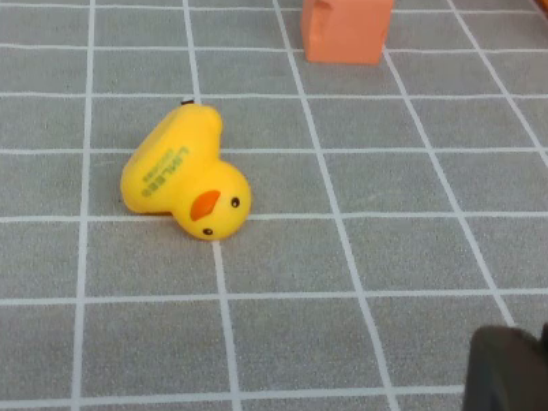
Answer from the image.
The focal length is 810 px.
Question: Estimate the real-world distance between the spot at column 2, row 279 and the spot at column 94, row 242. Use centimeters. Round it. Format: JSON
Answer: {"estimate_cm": 4}

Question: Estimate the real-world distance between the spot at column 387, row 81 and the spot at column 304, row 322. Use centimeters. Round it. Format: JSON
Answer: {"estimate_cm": 16}

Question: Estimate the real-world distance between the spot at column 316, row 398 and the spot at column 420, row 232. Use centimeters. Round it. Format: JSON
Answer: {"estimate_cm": 9}

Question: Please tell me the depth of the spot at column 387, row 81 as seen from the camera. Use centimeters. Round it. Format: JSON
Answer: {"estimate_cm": 40}

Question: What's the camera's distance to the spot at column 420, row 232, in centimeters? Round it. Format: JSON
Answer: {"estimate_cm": 32}

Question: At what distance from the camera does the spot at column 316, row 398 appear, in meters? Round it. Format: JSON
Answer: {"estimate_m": 0.26}

